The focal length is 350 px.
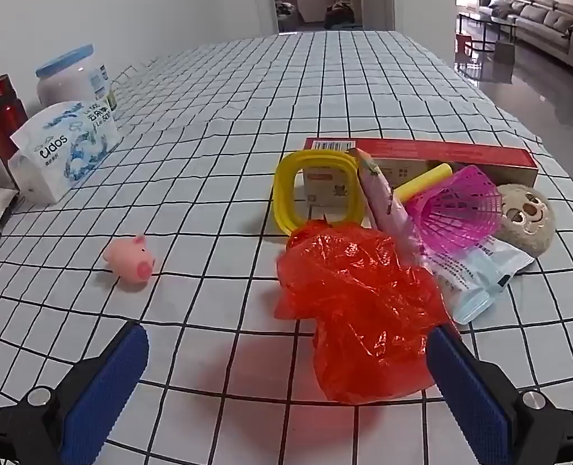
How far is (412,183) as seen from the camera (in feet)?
0.797

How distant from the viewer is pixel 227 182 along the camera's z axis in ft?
1.173

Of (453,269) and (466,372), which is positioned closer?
(466,372)

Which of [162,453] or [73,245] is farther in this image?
[73,245]

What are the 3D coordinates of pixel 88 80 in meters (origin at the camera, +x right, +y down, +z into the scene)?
(-0.348, -0.265, 0.494)

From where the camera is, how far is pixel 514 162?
0.801 feet

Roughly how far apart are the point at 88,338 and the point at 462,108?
1.718ft

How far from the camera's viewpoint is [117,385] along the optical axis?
0.085 m

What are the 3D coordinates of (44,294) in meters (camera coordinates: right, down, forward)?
(-0.228, 0.059, 0.264)

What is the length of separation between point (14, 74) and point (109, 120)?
308 mm

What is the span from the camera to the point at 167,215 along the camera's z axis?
1.076 feet

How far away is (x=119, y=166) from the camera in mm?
431

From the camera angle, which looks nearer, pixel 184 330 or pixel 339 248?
pixel 339 248

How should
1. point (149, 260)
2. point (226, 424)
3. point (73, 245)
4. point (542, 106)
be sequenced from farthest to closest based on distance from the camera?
point (542, 106)
point (73, 245)
point (149, 260)
point (226, 424)

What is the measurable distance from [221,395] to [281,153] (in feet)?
0.912

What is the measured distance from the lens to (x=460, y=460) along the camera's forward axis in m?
0.138

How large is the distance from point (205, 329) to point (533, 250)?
24.0 centimetres

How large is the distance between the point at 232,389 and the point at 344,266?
0.359 ft

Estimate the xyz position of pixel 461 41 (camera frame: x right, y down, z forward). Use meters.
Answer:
(2.123, -2.312, 3.348)

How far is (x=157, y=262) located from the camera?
0.918ft

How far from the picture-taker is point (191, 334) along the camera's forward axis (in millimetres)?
224

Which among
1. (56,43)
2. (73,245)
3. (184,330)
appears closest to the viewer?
(184,330)

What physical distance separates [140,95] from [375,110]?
524 millimetres
